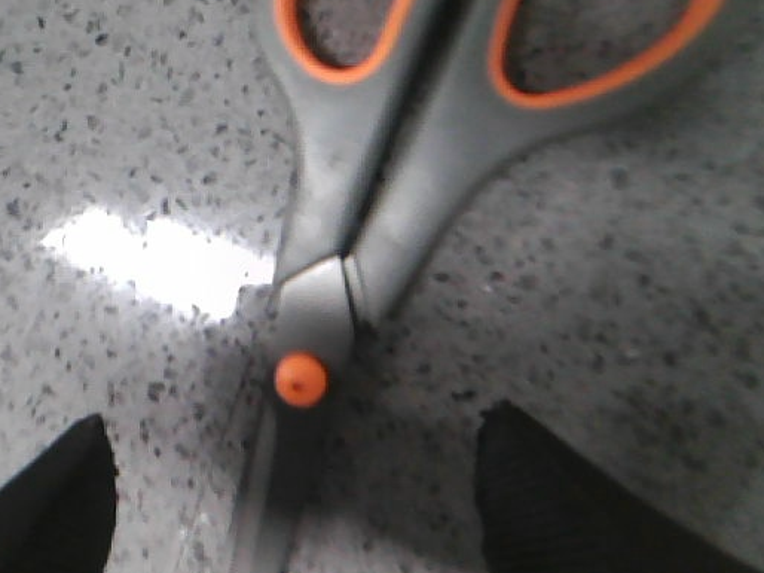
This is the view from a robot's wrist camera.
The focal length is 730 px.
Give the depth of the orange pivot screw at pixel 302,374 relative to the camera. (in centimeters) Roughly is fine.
Somewhere near 14cm.
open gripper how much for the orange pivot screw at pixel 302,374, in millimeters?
Looks like 10mm.
